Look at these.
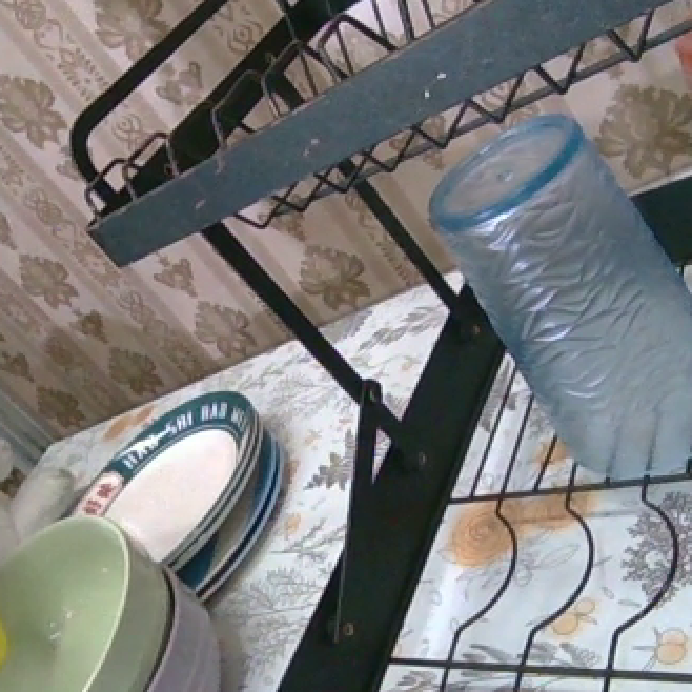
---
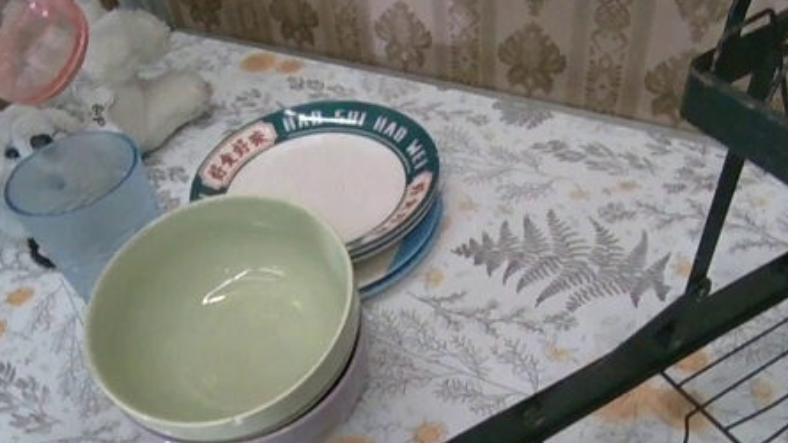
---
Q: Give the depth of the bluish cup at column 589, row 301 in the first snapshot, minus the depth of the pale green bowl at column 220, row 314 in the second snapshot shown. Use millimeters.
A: -126 millimeters
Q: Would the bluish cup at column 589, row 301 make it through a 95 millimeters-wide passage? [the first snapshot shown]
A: yes
